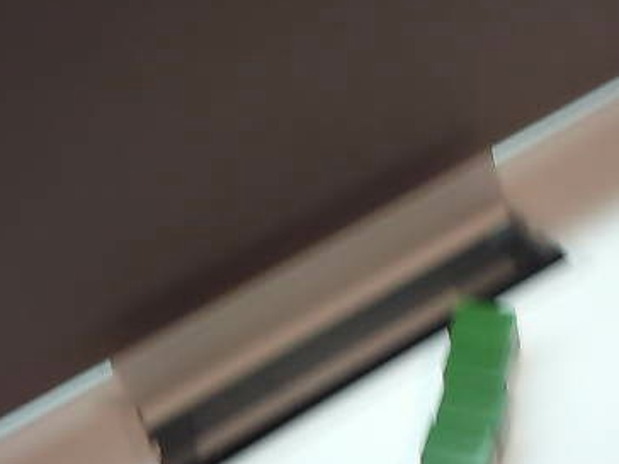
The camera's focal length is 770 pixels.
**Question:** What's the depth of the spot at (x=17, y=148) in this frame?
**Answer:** 0.500 metres

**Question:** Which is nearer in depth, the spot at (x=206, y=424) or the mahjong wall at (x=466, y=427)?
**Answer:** The mahjong wall at (x=466, y=427)

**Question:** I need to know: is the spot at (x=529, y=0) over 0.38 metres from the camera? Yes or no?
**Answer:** Yes

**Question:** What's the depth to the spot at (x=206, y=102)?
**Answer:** 0.548 metres

